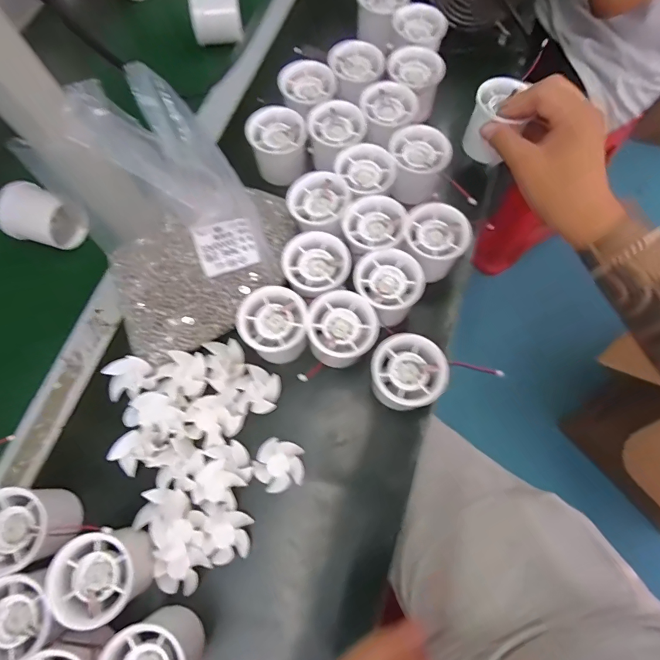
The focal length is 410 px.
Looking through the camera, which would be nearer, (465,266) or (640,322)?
(640,322)

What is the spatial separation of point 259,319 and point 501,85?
0.313 metres

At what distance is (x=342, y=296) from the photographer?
1.130ft

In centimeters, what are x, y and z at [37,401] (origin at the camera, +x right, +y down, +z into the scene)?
(-26.3, 6.4, 36.8)

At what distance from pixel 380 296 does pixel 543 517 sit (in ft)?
1.021

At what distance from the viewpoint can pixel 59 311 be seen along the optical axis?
0.562 meters

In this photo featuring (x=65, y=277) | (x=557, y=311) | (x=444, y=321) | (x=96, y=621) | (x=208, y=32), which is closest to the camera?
(x=96, y=621)

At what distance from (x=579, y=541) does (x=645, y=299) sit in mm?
263

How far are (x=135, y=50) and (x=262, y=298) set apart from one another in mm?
545

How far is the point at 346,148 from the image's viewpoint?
0.394 meters

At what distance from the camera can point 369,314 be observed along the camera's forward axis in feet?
1.115

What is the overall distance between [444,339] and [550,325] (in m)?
0.303

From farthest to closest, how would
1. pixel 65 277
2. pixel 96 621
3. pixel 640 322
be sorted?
pixel 65 277, pixel 640 322, pixel 96 621

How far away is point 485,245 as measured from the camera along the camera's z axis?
1.173 meters

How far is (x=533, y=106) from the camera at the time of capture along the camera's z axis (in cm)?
34.1

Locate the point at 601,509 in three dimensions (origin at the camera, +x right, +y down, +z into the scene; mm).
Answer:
(734, 485, 1107)

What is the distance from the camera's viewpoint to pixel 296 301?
34.5cm

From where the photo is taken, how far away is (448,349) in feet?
4.280

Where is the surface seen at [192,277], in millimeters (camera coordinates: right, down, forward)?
(-121, -46, 360)

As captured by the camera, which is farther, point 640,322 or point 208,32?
point 208,32

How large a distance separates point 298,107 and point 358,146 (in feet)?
0.268

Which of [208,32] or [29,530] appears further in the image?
[208,32]

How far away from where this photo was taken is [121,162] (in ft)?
0.851
